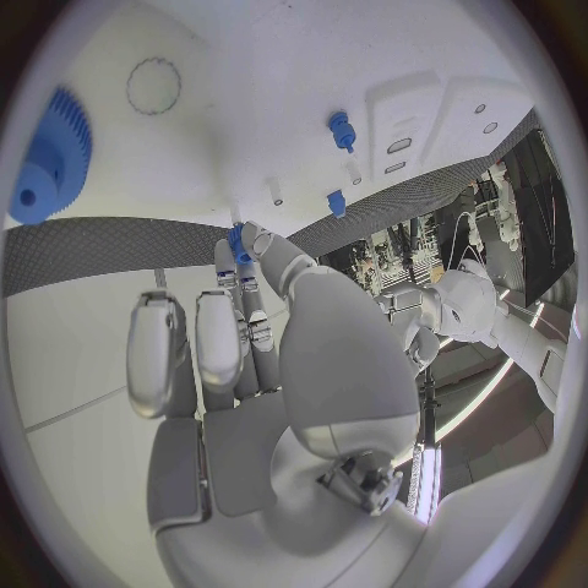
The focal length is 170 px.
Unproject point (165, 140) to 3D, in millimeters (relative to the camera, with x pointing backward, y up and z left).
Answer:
(-60, 66, 66)

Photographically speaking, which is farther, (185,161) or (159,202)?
(159,202)

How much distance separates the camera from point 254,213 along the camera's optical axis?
183mm

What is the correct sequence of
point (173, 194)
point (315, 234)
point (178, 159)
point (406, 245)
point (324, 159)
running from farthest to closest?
1. point (406, 245)
2. point (315, 234)
3. point (324, 159)
4. point (173, 194)
5. point (178, 159)

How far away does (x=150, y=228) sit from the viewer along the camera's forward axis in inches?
5.08

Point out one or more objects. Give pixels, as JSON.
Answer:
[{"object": "blue gear", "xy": [49, 161]}]

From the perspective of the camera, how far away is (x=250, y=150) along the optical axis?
0.094m

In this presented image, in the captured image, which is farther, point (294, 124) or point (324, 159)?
point (324, 159)

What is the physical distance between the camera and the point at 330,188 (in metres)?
0.180

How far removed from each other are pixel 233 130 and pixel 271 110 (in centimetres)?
2.4

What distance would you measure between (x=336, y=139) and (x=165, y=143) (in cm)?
10.5

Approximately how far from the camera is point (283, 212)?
0.210 metres

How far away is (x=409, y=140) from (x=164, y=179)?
0.657ft

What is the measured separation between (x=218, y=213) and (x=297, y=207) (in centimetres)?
10.1

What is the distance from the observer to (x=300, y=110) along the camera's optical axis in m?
0.076

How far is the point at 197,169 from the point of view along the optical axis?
0.300 ft

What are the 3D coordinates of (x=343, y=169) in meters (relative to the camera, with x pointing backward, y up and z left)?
(-0.148, 0.104, -0.058)

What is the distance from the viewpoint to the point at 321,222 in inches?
11.77
